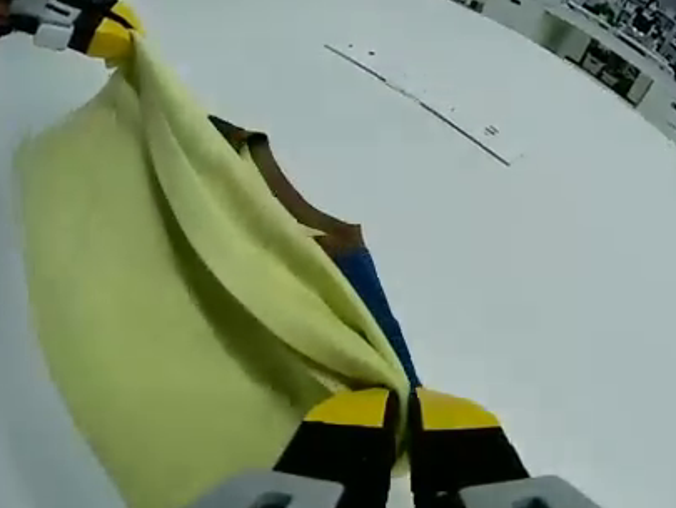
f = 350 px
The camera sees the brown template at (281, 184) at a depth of 248 mm.
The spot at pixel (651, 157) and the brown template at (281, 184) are 598 mm apart.
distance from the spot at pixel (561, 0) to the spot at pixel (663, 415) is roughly 2534 mm
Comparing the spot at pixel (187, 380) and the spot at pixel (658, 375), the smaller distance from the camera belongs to the spot at pixel (187, 380).
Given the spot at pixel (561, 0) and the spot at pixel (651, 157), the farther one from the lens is the spot at pixel (561, 0).
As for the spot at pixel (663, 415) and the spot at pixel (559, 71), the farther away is the spot at pixel (559, 71).
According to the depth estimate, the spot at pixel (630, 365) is 187 mm from the camera.
